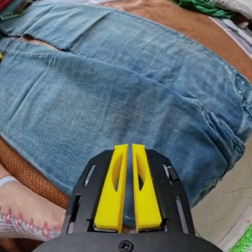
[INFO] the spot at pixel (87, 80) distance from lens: 226mm
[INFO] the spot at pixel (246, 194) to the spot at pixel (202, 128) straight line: 1108mm
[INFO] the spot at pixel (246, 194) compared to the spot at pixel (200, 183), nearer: The spot at pixel (200, 183)
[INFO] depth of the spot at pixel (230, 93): 266mm
